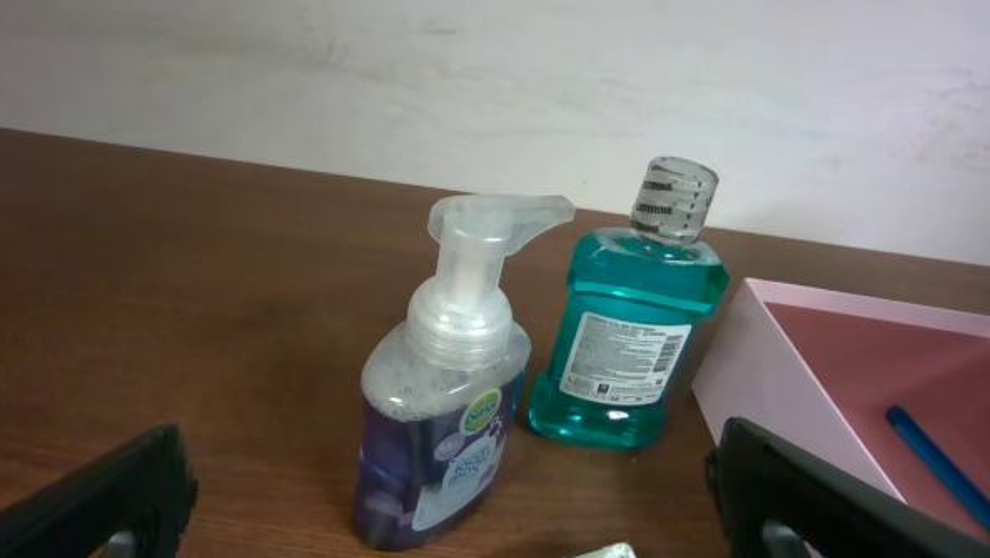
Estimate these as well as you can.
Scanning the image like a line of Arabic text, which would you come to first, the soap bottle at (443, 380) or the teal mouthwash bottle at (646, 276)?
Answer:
the teal mouthwash bottle
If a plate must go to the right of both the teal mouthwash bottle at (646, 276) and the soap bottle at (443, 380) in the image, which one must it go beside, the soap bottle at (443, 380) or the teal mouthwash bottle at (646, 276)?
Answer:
the teal mouthwash bottle
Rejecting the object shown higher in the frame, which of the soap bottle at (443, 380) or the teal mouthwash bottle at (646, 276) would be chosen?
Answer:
the soap bottle
